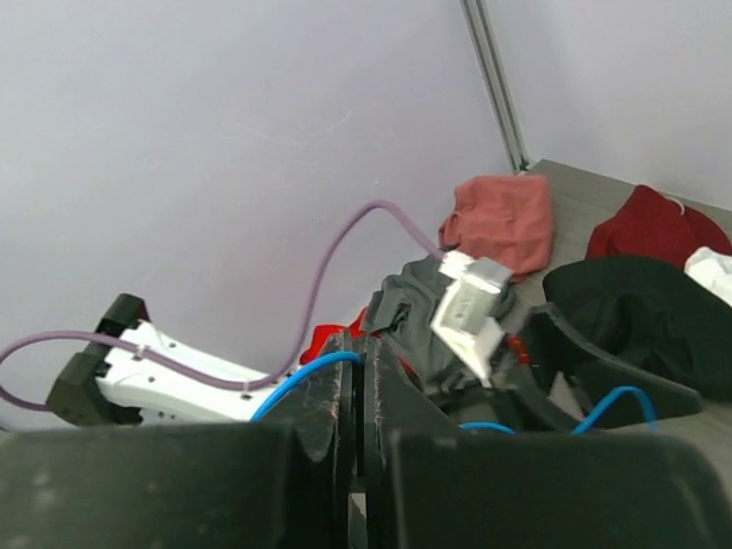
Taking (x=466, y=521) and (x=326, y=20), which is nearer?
(x=466, y=521)

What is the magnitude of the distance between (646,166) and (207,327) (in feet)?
2.572

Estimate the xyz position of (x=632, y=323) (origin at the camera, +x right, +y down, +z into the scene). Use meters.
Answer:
(0.332, 0.062, 0.651)

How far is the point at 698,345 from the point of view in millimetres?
604

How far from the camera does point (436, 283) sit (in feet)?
2.778

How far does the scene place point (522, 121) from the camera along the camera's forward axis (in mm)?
1039

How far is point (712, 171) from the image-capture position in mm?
772

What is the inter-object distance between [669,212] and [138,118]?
76.7cm

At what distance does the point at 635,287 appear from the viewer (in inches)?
26.16

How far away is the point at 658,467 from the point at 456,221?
867mm

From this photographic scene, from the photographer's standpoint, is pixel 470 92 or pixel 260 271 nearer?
pixel 260 271

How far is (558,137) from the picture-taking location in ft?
3.262

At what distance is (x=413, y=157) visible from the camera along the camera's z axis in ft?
3.230

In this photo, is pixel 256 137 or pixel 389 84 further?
pixel 389 84

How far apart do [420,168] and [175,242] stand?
463 mm

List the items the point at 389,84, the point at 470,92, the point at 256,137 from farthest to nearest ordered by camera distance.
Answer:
the point at 470,92, the point at 389,84, the point at 256,137

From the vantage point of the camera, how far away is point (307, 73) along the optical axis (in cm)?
82.1

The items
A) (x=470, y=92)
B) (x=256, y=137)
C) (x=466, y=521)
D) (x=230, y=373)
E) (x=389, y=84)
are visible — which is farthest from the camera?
(x=470, y=92)

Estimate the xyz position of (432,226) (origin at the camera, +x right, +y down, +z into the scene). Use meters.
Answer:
(0.135, -0.097, 1.075)

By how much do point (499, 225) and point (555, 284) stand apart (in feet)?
0.463

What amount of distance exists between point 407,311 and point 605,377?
1.525ft

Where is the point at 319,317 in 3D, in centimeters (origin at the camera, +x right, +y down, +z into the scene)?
(-8.8, 8.2, 102.1)

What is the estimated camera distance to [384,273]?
1060 millimetres
